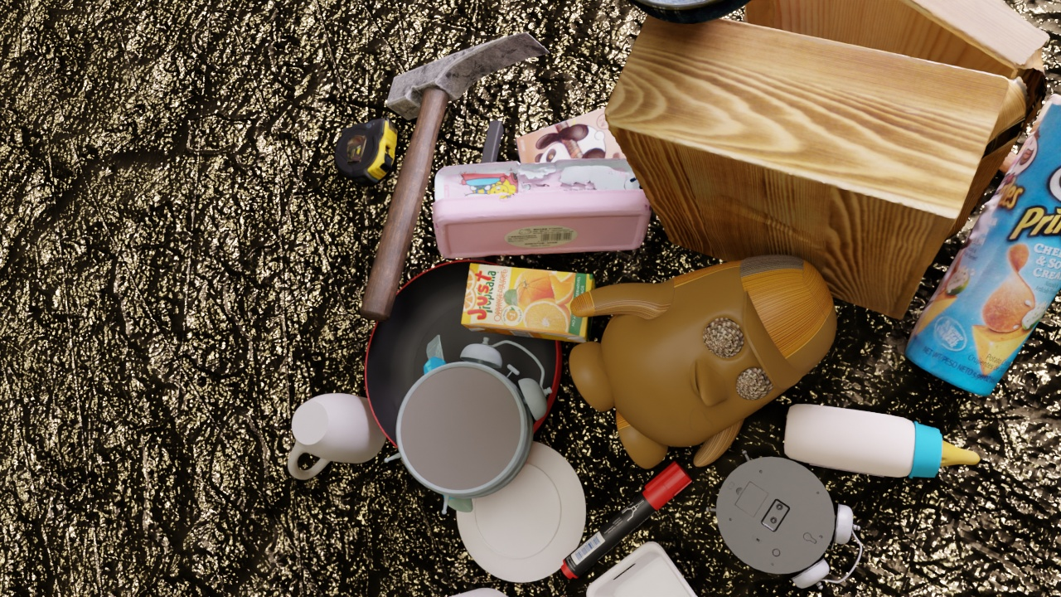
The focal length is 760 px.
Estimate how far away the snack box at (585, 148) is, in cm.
78.9
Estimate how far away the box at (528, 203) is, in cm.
72.6
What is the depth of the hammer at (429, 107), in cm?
78.3
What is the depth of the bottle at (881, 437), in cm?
62.9
